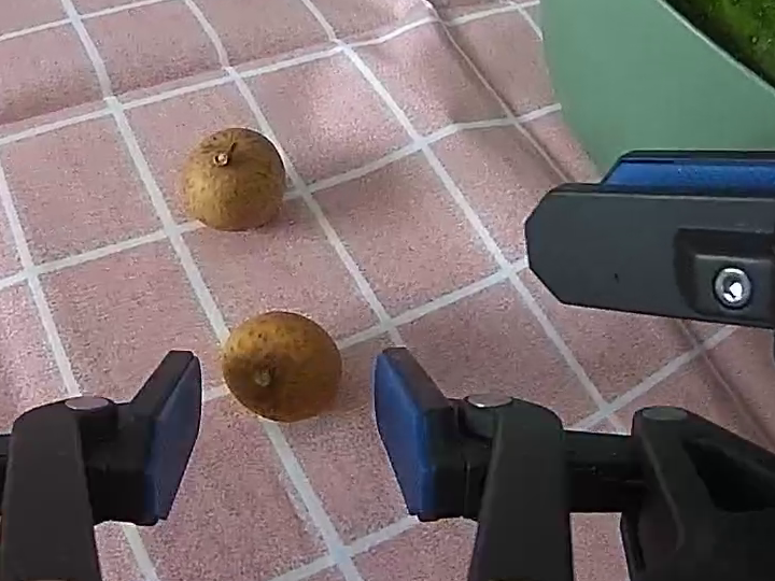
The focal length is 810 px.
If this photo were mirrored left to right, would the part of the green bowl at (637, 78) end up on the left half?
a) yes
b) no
a) yes

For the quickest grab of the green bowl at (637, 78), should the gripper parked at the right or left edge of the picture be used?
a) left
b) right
b) right

